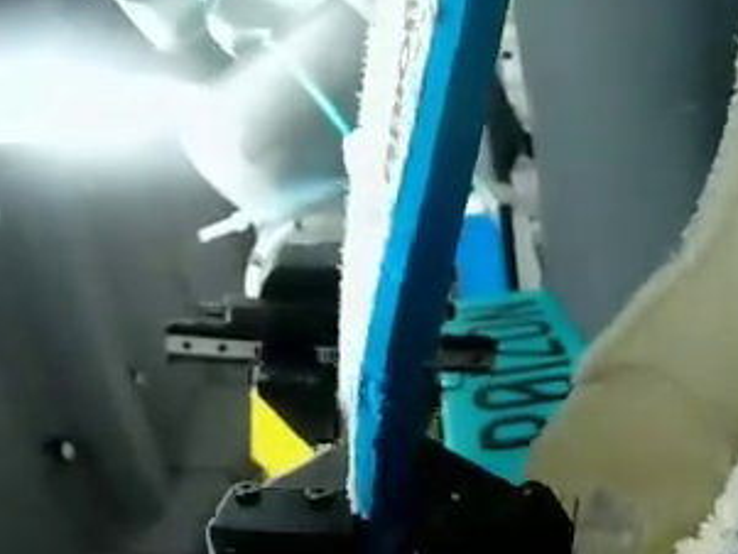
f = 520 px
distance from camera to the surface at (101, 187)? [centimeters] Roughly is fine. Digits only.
309

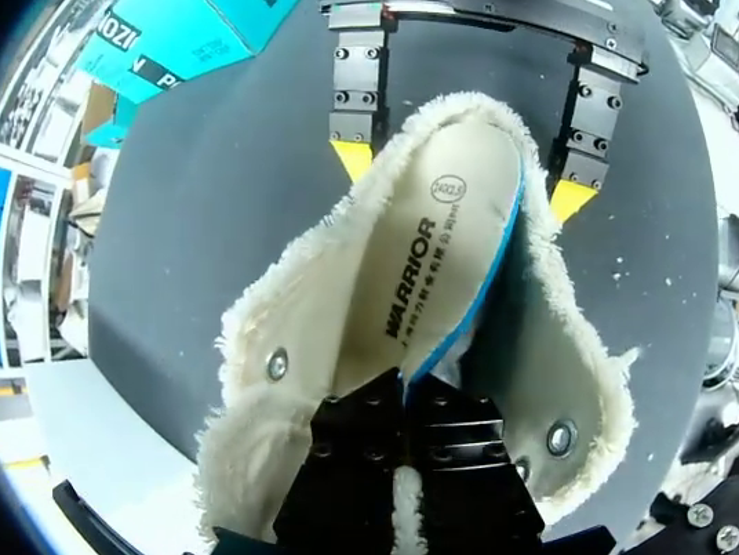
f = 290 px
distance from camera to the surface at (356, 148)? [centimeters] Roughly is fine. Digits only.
12

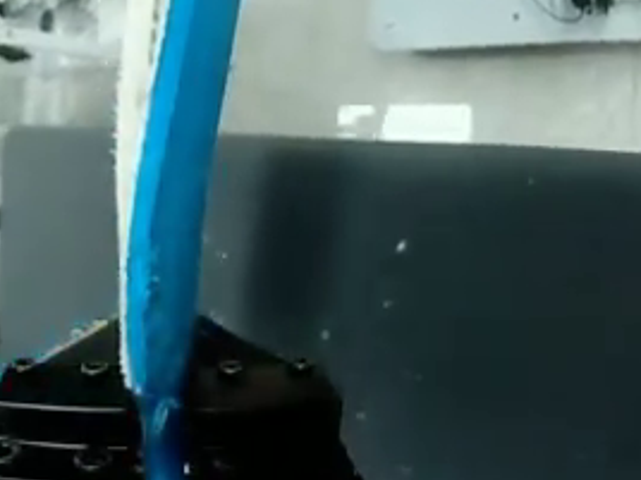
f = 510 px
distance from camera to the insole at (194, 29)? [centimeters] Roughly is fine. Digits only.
6

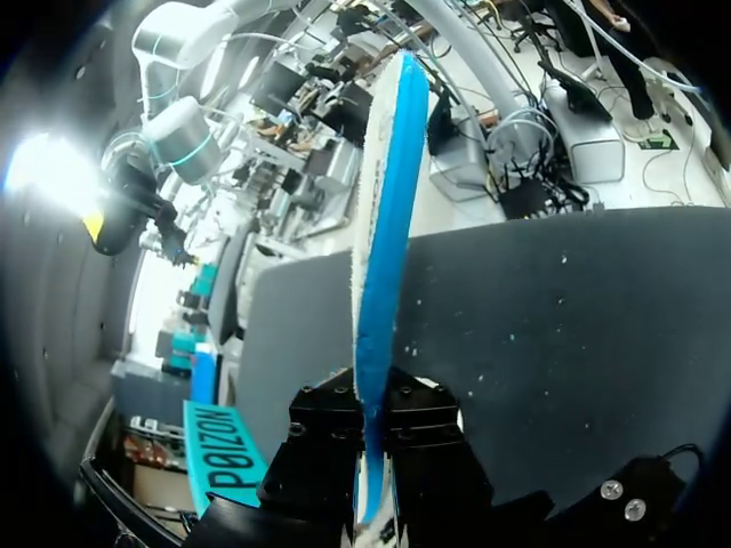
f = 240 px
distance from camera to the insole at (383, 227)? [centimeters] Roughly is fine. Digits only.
6

